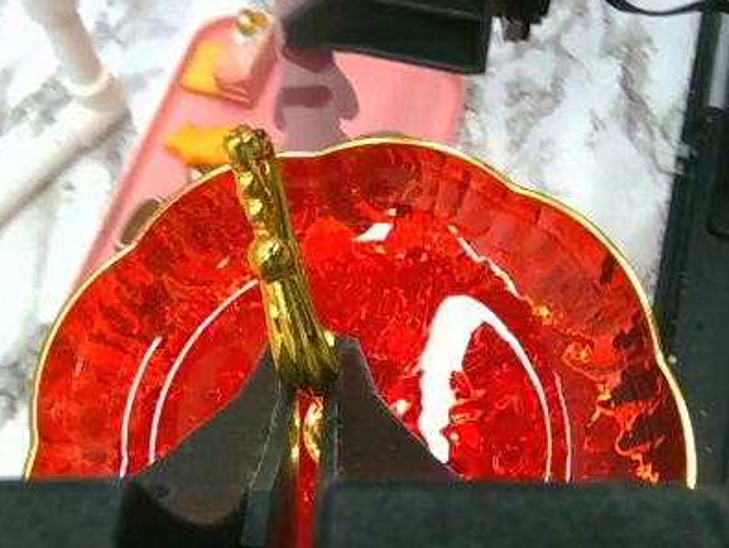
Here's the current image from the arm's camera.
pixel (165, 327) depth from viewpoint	20.7 cm
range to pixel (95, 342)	19.8 cm
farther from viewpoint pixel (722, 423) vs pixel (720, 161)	pixel (720, 161)
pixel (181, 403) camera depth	20.2 cm
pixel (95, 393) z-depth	19.6 cm
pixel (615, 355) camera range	18.4 cm
